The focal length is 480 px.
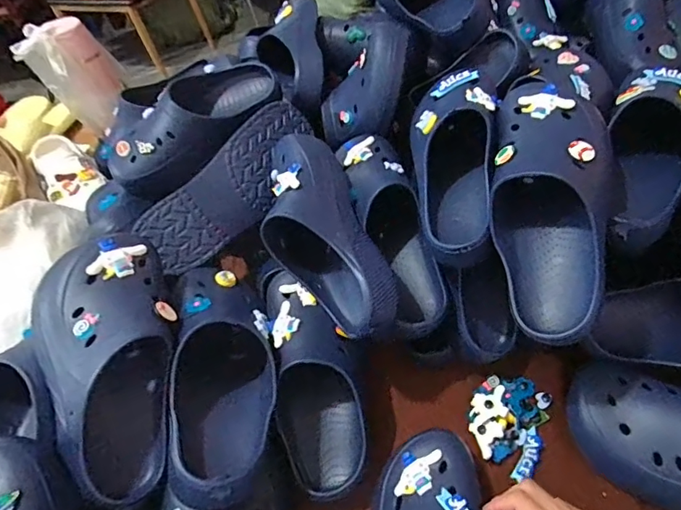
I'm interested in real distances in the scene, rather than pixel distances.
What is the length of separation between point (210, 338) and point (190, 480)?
0.18 m

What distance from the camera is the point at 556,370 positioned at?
58.4 cm

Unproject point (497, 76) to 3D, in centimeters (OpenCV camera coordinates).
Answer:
(23.9, -27.0, 68.5)

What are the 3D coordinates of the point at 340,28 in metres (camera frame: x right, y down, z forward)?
(0.004, -0.386, 0.809)

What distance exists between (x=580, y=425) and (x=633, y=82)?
0.42 m

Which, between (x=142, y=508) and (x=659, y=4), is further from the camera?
(x=659, y=4)

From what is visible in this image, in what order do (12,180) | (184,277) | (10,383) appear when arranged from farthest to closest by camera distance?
1. (12,180)
2. (184,277)
3. (10,383)

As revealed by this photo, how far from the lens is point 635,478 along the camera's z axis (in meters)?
0.46

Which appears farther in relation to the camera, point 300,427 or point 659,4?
point 659,4

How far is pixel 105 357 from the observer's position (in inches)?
18.81

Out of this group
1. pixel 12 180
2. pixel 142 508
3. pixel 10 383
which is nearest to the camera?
pixel 142 508

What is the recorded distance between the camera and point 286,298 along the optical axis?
59.1 cm

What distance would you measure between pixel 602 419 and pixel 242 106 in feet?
2.10

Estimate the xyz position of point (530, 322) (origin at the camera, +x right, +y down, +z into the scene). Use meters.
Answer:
(0.192, 0.068, 0.457)

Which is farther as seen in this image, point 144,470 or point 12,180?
point 12,180

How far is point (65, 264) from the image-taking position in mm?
528

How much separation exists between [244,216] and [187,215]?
2.71 inches

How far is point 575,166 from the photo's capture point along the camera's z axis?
43.5 centimetres

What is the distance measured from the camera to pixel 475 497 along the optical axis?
0.46 m

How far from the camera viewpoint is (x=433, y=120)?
55.3 centimetres

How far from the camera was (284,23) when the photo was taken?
0.80m

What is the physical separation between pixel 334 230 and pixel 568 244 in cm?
24.8

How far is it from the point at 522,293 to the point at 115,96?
2.874 feet
